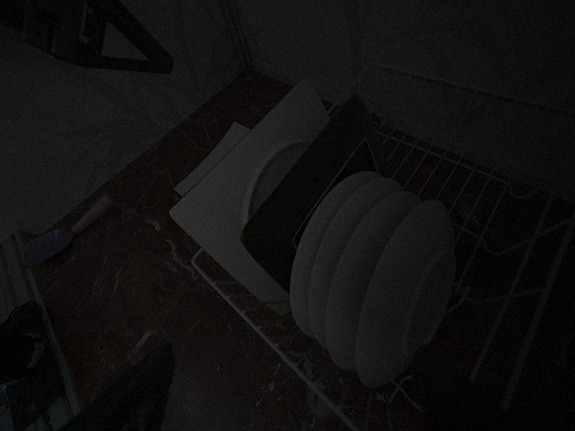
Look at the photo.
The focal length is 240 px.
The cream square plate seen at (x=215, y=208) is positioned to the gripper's left.
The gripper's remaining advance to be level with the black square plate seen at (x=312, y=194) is 0.158m.
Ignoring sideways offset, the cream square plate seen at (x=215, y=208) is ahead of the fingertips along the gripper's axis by 0.158m.
